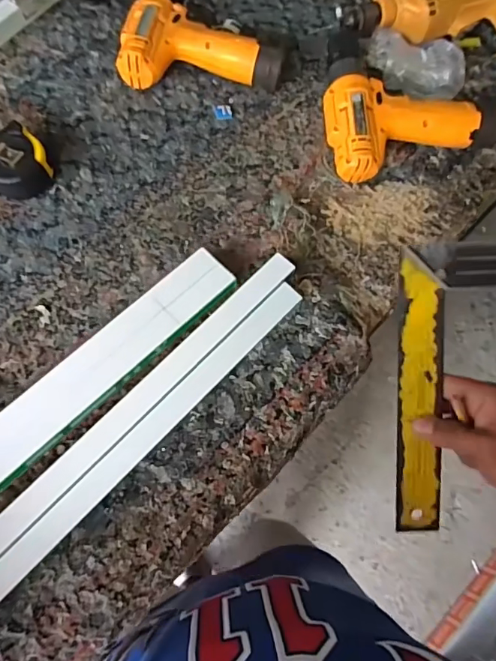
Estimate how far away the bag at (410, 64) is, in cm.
57.2
